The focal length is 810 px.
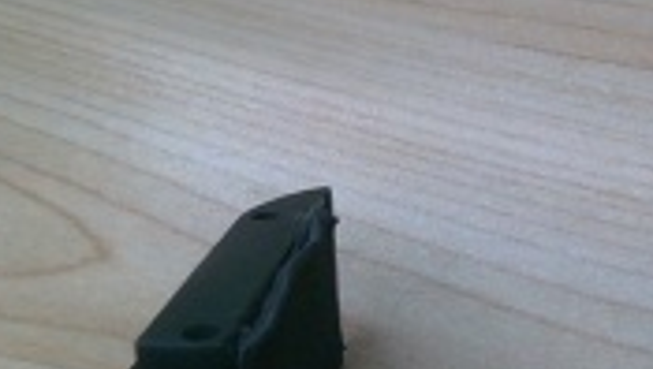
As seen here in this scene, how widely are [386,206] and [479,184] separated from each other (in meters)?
0.014

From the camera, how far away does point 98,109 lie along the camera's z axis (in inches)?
5.47

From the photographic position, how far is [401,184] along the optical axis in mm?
122

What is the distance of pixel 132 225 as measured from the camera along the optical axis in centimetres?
12.6

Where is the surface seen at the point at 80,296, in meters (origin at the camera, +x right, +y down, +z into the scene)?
(-0.033, 0.016, 0.122)

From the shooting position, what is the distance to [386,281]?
114mm

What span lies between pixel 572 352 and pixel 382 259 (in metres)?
0.030

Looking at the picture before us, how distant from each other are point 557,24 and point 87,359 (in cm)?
8.7

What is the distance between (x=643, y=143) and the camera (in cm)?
11.7

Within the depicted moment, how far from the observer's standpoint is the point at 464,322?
10.9 cm

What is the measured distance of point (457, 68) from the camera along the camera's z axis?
0.131 metres

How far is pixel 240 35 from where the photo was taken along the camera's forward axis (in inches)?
5.62

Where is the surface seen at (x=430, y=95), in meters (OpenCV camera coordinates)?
(0.017, -0.014, 0.129)

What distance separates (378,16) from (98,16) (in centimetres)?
4.8

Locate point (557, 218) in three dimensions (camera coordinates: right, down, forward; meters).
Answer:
(0.034, 0.005, 0.114)

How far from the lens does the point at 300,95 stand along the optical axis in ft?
0.438

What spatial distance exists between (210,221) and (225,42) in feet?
0.112
